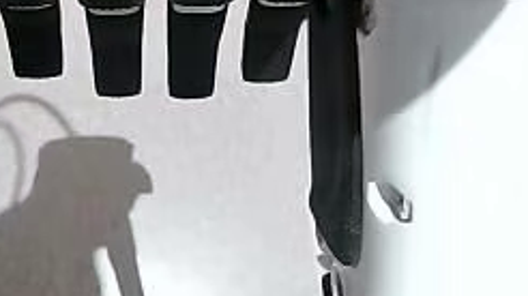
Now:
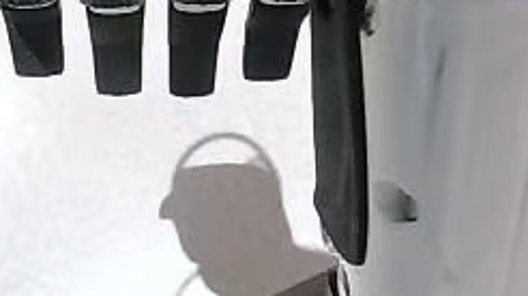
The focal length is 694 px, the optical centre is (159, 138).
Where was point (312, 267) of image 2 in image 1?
hidden
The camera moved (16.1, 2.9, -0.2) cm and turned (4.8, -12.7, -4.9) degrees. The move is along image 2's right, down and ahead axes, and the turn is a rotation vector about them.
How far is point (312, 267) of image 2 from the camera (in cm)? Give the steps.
Same point in image 1: hidden, so can't triangulate
Depth: about 49.7 cm
